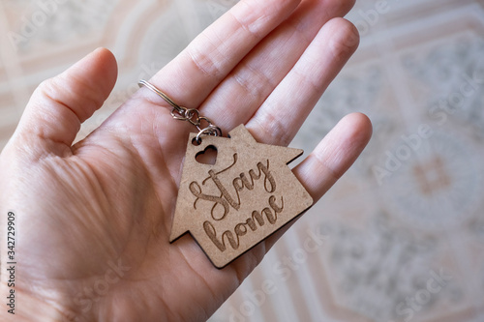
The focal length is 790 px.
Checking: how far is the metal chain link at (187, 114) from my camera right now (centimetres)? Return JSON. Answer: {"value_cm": 28.4}
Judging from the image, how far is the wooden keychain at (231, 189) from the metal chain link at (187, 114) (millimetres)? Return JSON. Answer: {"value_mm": 33}
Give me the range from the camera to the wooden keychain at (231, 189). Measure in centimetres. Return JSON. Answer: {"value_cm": 27.3}
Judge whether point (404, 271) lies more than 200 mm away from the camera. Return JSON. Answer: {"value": true}
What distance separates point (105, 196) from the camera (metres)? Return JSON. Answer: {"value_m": 0.260}
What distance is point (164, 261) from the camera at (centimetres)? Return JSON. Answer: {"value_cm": 26.4}
